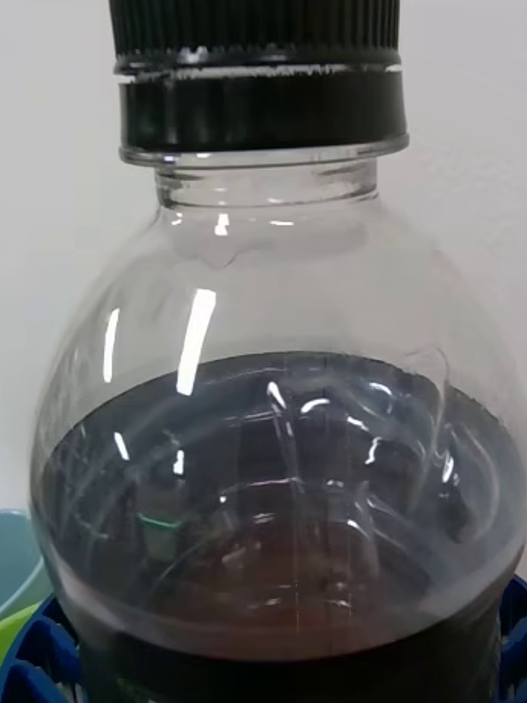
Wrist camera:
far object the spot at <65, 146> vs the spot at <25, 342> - The spot at <25, 342>.
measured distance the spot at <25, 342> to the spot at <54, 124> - 140 mm.
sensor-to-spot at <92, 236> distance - 316 mm.
